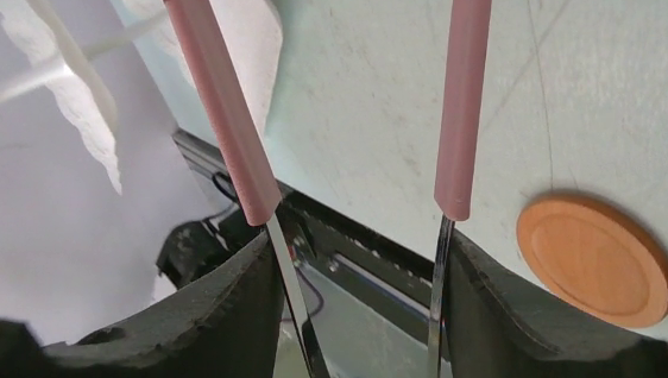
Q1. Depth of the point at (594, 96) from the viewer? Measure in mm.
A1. ~218 mm

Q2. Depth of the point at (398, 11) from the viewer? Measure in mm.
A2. ~283 mm

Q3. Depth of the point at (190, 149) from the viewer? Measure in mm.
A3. ~885 mm

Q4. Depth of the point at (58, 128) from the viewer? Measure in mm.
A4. ~820 mm

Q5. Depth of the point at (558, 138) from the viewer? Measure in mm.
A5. ~249 mm

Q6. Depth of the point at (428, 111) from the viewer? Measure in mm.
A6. ~316 mm

